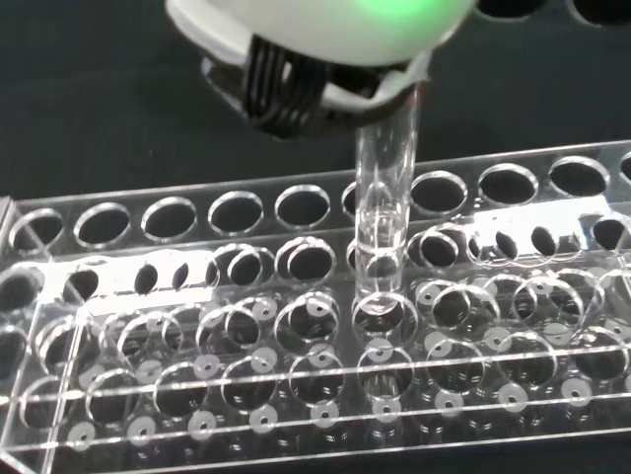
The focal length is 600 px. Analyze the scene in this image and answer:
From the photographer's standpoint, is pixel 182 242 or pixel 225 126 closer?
pixel 182 242

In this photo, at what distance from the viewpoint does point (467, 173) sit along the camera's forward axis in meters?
0.215

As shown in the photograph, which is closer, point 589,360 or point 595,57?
point 589,360

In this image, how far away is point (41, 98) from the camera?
37.8cm

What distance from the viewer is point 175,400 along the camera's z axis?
22.4 centimetres

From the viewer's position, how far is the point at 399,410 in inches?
8.36

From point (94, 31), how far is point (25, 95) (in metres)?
0.073

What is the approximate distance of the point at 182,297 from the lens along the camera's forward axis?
0.726ft

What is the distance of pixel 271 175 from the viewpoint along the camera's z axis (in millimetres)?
321

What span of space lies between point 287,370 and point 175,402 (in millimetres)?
50

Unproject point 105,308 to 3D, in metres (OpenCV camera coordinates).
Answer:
(-0.078, 0.026, 0.221)

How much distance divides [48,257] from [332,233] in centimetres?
10.1

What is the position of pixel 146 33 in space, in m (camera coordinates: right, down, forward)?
(-0.118, -0.140, 0.415)

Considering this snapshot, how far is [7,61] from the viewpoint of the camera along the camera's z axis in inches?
16.00

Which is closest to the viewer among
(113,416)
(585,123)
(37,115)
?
(113,416)

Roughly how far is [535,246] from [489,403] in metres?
0.061

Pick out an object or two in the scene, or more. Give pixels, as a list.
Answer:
- clear plastic rack [296,337]
- clear test tube [382,189]

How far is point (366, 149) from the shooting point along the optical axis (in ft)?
0.510
